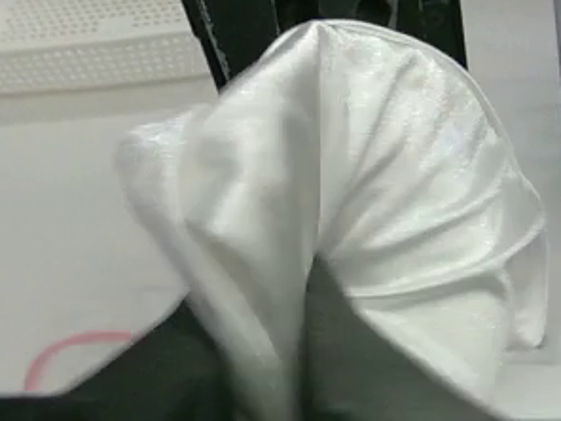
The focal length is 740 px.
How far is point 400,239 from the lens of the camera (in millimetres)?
140

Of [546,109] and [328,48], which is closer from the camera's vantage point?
[328,48]

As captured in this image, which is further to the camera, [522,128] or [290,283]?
[522,128]

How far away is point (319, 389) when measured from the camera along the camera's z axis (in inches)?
3.28

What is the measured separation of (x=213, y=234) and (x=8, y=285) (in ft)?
1.899

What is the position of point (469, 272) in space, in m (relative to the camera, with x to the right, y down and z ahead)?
(0.036, 0.012, 0.144)

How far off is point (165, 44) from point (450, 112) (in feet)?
1.886

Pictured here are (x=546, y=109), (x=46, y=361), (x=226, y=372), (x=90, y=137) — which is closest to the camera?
(x=226, y=372)

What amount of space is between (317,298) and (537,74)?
645 millimetres

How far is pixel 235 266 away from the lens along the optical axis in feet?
0.336

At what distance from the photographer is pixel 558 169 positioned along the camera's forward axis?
634 millimetres

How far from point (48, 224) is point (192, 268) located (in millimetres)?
595

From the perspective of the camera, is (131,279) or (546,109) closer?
(131,279)

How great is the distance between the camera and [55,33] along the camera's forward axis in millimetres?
813

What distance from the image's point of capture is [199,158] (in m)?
0.107

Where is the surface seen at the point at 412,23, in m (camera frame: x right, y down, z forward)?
(0.033, -0.047, 0.183)

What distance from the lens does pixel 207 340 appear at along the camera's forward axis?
0.099 m

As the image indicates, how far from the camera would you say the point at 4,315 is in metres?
0.614

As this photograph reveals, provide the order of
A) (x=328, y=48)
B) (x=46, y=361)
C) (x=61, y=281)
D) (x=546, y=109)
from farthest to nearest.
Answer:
(x=546, y=109), (x=61, y=281), (x=46, y=361), (x=328, y=48)

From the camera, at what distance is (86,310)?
0.608 m

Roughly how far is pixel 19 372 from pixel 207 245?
20.97 inches

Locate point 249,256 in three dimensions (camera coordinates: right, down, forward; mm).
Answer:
(-4, 6, 103)
